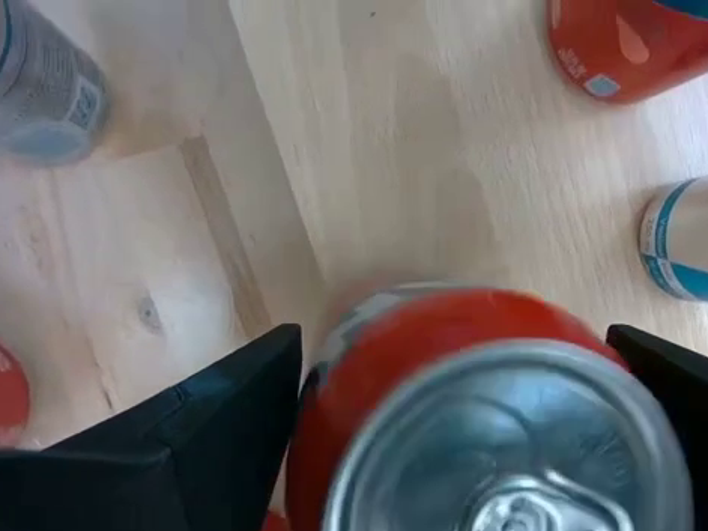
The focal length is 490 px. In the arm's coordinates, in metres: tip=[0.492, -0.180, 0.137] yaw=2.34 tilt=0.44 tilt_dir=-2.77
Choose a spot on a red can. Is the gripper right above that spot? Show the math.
Red can: pixel (486, 430)
Where the gripper would land: (468, 348)
Offset right in the picture ≈ -0.008 m (measured parallel to the ground, though from here the point appears right of the landing spot)
Offset up in the picture ≈ -0.006 m
Picture right, in the arm's axes = (cos(yaw), sin(yaw)) = (cos(2.34), sin(2.34)) = (-0.696, 0.718)
Picture up, in the arm's axes = (-sin(yaw), cos(yaw)) = (-0.718, -0.696)
Move = offset right * picture right + offset up * picture up = -0.008 * (-0.696, 0.718) + (-0.006) * (-0.718, -0.696) = (0.010, -0.002) m
Goal = tip + move = (0.492, -0.180) + (0.010, -0.002) = (0.502, -0.182) m
Length of the move = sqrt(0.010^2 + (-0.002)^2) = 0.010 m
Lined up (within 0.02 m)? 0.010 < 0.02, so yes
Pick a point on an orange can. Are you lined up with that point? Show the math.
Orange can: pixel (632, 45)
Where the gripper would land: (468, 348)
Offset right in the picture ≈ 0.067 m
Offset up in the picture ≈ 0.094 m
Picture right, in the arm's axes = (cos(yaw), sin(yaw)) = (cos(2.34), sin(2.34)) = (-0.696, 0.718)
Picture up, in the arm's axes = (-sin(yaw), cos(yaw)) = (-0.718, -0.696)
Move = offset right * picture right + offset up * picture up = 0.067 * (-0.696, 0.718) + 0.094 * (-0.718, -0.696) = (-0.114, -0.017) m
Goal = tip + move = (0.492, -0.180) + (-0.114, -0.017) = (0.378, -0.197) m
Length of the move = sqrt((-0.114)^2 + (-0.017)^2) = 0.115 m
Lined up (within 0.02 m)? 0.115 >= 0.02, so no
